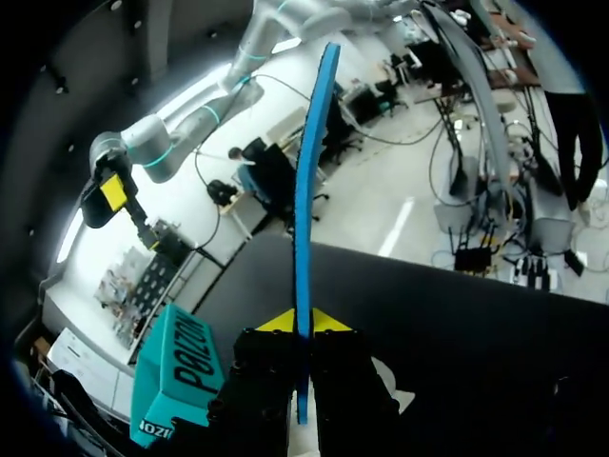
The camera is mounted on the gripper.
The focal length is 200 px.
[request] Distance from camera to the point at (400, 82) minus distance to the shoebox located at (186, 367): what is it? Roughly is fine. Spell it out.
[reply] three hundred thirty-one centimetres
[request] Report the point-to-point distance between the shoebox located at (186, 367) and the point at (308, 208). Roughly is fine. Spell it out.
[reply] forty-one centimetres
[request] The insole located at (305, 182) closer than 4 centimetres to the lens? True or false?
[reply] false
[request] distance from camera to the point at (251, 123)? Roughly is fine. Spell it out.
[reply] two hundred ninety-three centimetres
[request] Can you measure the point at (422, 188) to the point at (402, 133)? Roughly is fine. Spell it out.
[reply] one hundred forty-two centimetres
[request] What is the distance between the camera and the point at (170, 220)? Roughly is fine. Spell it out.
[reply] two hundred forty-two centimetres
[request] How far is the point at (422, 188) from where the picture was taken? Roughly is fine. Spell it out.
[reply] one hundred forty-five centimetres
